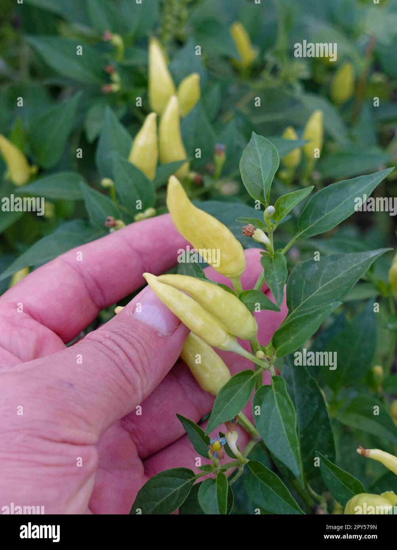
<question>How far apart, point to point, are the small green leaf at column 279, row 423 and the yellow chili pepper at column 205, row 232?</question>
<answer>6.8 centimetres.</answer>
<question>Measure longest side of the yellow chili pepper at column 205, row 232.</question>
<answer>3.8 centimetres.</answer>
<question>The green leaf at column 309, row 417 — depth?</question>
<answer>30.9 centimetres.</answer>
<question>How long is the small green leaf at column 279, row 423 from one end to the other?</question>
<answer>3.6 centimetres.</answer>
